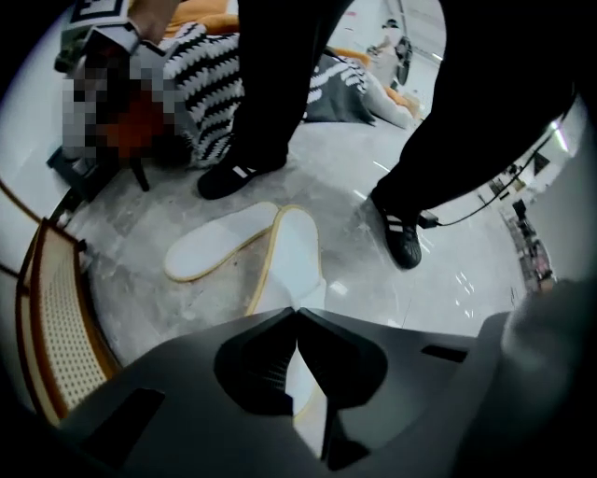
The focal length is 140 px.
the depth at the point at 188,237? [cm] 27.0 cm
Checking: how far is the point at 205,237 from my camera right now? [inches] 10.8 in
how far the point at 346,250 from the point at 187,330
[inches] 14.6 in
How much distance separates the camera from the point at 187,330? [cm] 19.3 cm
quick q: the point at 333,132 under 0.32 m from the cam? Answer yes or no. no
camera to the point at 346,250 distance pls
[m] 0.320 m
